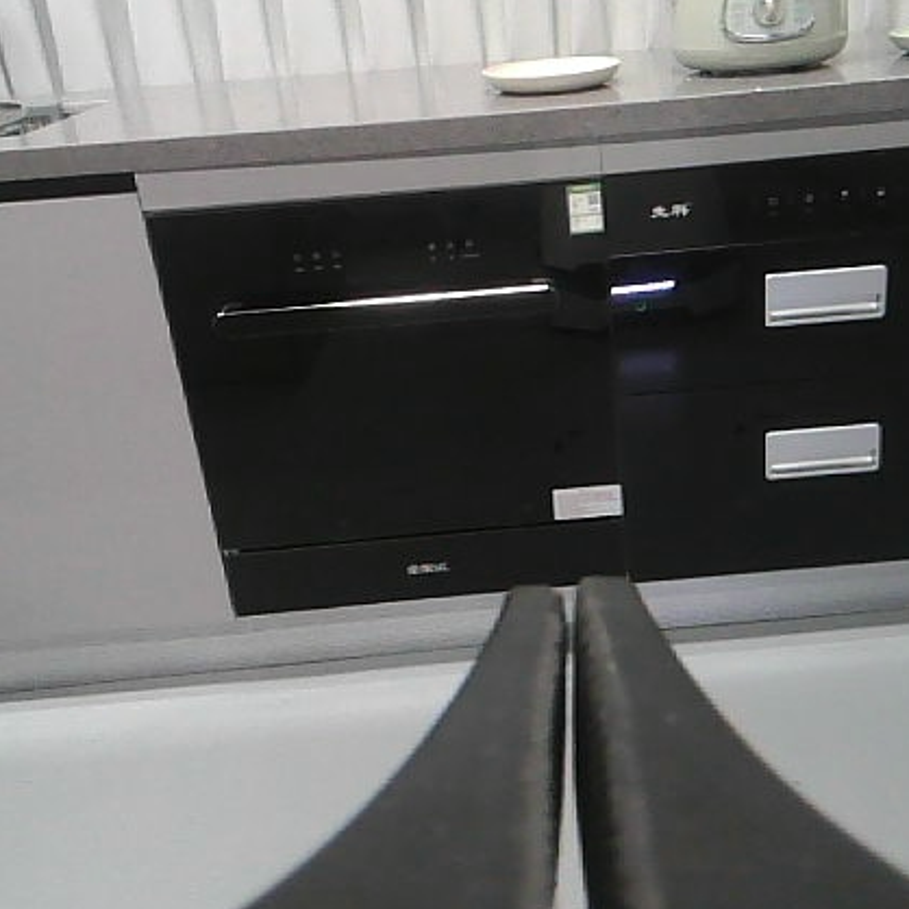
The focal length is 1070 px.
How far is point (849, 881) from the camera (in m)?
0.064
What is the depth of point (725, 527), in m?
1.582
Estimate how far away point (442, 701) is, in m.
1.549
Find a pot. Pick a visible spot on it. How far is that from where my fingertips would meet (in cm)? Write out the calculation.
Where the fingertips would meet: at (563, 655), depth ~ 12.0 cm
Pot: at (755, 18), depth ~ 139.0 cm
Ahead = object depth - fingertip depth = 139.0 - 12.0 = 127.0 cm
Right of the fingertips ~ 25.1 cm
Down from the fingertips ~ -50.9 cm
Distance = sqrt(ahead**2 + right**2 + down**2) = sqrt(127.0**2 + 25.1**2 + (-50.9)**2) = 139.1 cm
